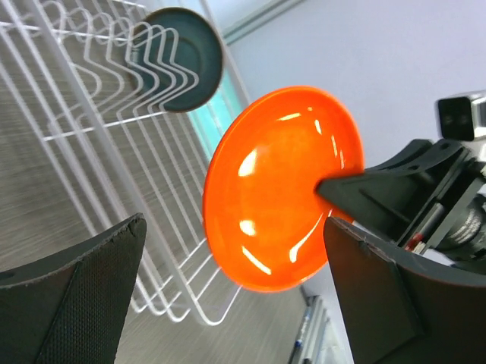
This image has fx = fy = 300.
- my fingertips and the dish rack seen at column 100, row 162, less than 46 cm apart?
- yes
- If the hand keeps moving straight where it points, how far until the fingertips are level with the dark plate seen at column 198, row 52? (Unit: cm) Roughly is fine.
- 33 cm ahead.
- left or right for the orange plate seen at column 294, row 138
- I'm going with right.
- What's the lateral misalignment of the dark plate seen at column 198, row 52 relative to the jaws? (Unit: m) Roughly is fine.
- 0.06 m to the left or so.
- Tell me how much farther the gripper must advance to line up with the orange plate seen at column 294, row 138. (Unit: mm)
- About 82 mm along the axis.
